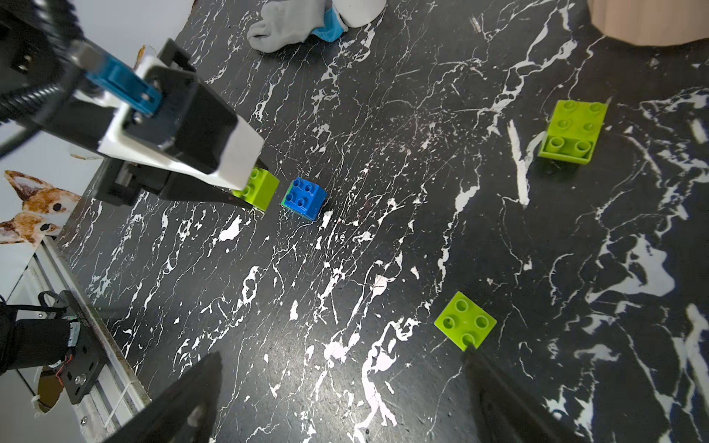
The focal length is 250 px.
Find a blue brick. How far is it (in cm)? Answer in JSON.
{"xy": [304, 199], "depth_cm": 27.5}
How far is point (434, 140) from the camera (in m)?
0.262
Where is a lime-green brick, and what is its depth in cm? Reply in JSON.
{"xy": [577, 119], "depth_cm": 19.7}
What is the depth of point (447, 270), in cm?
22.2
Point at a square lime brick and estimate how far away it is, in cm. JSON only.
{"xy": [463, 322], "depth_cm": 18.8}
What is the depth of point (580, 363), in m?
0.172
